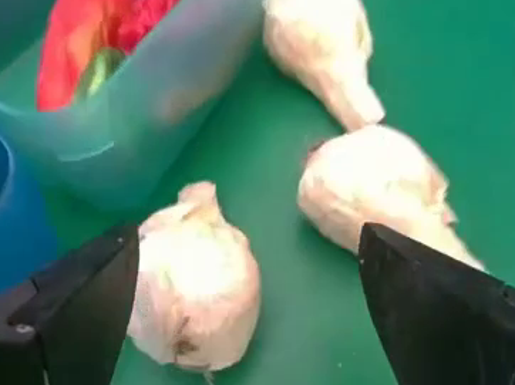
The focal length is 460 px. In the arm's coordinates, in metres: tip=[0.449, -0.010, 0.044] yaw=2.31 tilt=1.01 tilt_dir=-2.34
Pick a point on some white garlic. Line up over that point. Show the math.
White garlic: pixel (195, 313)
Where the gripper would land: (242, 282)
Offset right in the picture ≈ -0.013 m
Offset up in the picture ≈ -0.008 m
Picture right, in the arm's axes = (cos(yaw), sin(yaw)) = (cos(2.31), sin(2.31)) = (-0.674, 0.739)
Picture up, in the arm's axes = (-sin(yaw), cos(yaw)) = (-0.739, -0.674)
Move = offset right × picture right + offset up × picture up = -0.013 × (-0.674, 0.739) + (-0.008) × (-0.739, -0.674) = (0.015, -0.004) m
Target = tip + move = (0.449, -0.010) + (0.015, -0.004) = (0.464, -0.014) m
Length of the move = √(0.015² + (-0.004)²) = 0.016 m
Lined up to begin with (within 0.02 m)? 0.016 < 0.02, so yes
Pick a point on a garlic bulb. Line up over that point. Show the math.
Garlic bulb: pixel (317, 40)
Where the gripper would land: (242, 282)
Offset right in the picture ≈ 0.035 m
Offset up in the picture ≈ 0.096 m
Picture right, in the arm's axes = (cos(yaw), sin(yaw)) = (cos(2.31), sin(2.31)) = (-0.674, 0.739)
Picture up, in the arm's axes = (-sin(yaw), cos(yaw)) = (-0.739, -0.674)
Move = offset right × picture right + offset up × picture up = 0.035 × (-0.674, 0.739) + 0.096 × (-0.739, -0.674) = (-0.095, -0.039) m
Target = tip + move = (0.449, -0.010) + (-0.095, -0.039) = (0.354, -0.049) m
Length of the move = √((-0.095)² + (-0.039)²) = 0.103 m
Lined up to begin with (within 0.02 m)? 0.103 ≥ 0.02, so no
